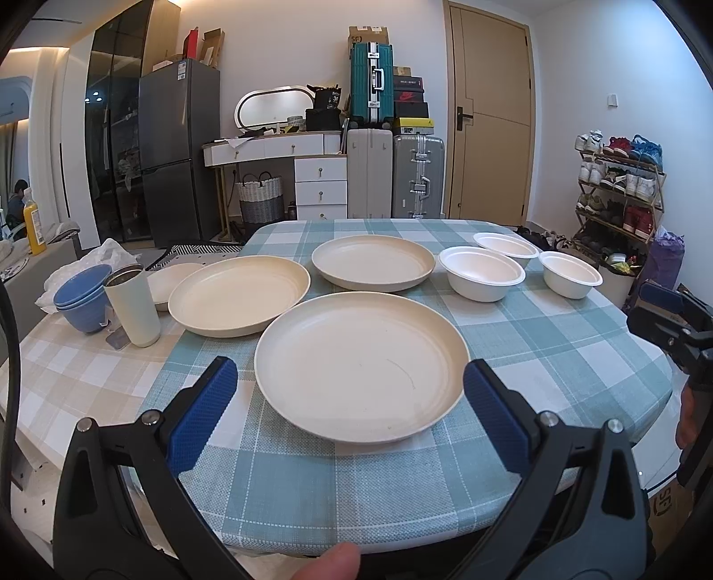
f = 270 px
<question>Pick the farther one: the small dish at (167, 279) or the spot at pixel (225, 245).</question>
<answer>The spot at pixel (225, 245)</answer>
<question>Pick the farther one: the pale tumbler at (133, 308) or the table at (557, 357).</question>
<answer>The pale tumbler</answer>
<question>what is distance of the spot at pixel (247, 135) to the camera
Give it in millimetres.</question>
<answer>~1910 mm</answer>
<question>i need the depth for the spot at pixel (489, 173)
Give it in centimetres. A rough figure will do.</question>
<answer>~260 cm</answer>
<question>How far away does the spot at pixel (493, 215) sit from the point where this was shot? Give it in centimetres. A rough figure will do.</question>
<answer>~279 cm</answer>
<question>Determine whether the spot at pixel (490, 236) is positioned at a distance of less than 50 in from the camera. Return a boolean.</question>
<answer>True</answer>
